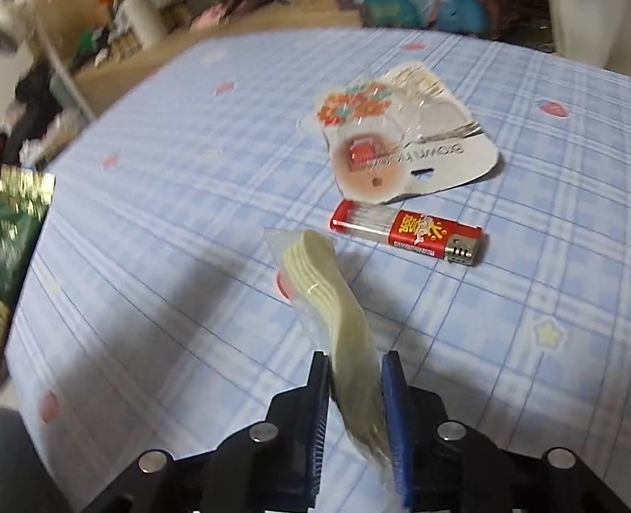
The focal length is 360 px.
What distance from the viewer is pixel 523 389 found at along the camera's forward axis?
0.13 meters

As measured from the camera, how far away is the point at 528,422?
4.84 inches

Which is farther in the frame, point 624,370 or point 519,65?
point 519,65

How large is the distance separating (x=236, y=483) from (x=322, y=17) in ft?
2.42

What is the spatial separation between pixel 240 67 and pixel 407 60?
22.5cm

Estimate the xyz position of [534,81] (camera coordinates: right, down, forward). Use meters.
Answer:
(0.201, -0.171, 0.268)

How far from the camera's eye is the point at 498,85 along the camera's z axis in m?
0.27

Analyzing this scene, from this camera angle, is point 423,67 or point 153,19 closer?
point 423,67

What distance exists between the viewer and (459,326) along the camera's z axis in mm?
159

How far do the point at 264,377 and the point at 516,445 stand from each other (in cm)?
12.2

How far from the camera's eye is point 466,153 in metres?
0.22

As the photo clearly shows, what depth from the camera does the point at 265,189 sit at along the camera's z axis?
25.4cm

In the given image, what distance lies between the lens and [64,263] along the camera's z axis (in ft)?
0.93

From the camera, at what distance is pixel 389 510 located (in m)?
0.12

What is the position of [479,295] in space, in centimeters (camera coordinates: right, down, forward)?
(8.1, 1.9, 16.5)

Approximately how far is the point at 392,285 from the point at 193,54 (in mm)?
606

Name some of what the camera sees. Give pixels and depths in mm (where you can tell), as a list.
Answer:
- clear-wrapped cream cutlery packet (331, 305)
- green packet (12, 234)
- torn blister card (401, 135): 239 mm
- red lighter (407, 235): 185 mm

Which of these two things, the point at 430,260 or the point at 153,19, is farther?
the point at 153,19
